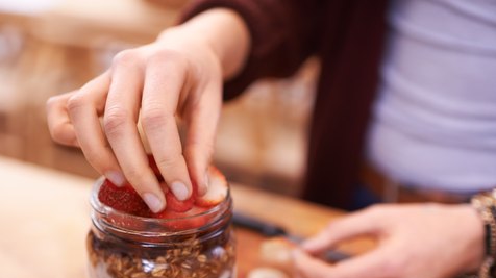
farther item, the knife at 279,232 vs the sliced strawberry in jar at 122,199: the knife
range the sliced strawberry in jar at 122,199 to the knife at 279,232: 198 millimeters
